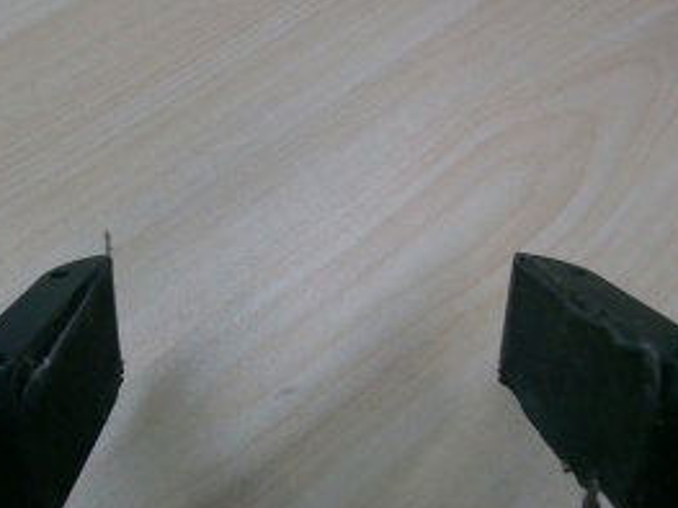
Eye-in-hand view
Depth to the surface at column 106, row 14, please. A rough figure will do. 16 cm
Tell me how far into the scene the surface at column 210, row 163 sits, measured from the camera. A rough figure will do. 14 cm
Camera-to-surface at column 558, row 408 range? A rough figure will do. 8 cm
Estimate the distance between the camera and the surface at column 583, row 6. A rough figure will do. 18 cm
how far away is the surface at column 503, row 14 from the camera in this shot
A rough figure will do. 17 cm
